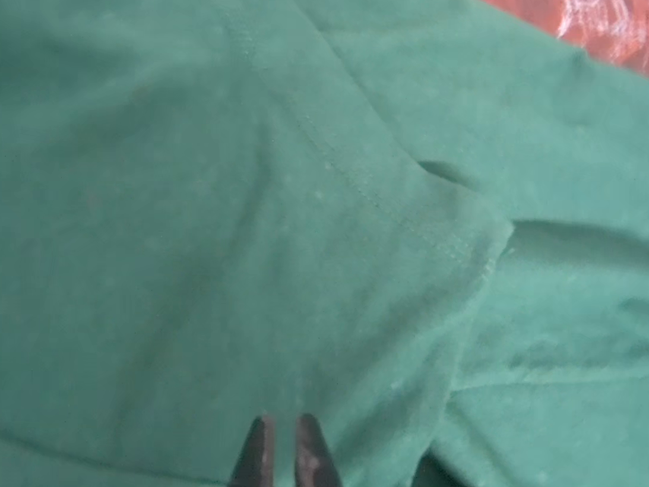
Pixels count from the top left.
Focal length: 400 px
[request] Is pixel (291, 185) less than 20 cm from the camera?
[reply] yep
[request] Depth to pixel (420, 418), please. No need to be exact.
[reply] The depth is 13 cm.
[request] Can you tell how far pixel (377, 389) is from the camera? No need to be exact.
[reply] Looks like 13 cm.
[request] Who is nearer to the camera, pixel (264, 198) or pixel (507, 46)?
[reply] Pixel (264, 198).
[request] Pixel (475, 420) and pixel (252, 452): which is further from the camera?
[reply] That's pixel (475, 420).
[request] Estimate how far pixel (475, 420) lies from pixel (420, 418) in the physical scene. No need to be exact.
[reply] About 3 cm, straight-line.
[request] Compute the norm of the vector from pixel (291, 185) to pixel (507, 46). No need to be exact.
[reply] Roughly 10 cm.
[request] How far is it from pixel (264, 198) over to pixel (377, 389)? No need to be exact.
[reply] Around 7 cm, point to point.
